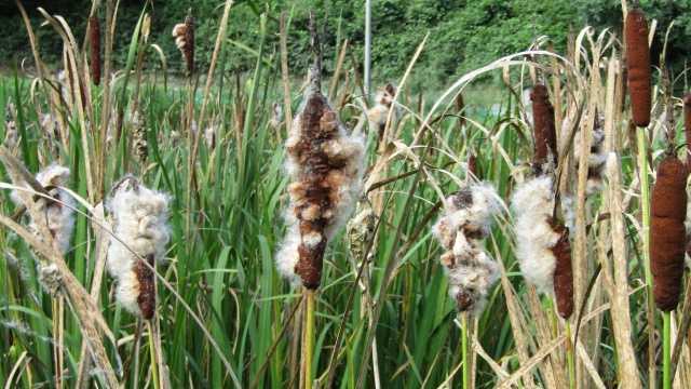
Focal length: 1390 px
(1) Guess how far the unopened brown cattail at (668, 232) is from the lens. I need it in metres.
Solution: Estimated at 1.40 m.
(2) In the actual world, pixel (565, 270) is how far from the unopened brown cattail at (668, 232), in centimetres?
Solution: Roughly 16 cm in a straight line.
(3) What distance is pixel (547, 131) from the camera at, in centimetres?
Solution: Roughly 171 cm from the viewpoint.
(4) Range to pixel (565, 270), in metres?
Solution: Maybe 1.53 m.
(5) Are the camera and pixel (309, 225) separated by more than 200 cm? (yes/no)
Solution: no
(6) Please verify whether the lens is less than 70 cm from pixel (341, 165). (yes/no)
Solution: no
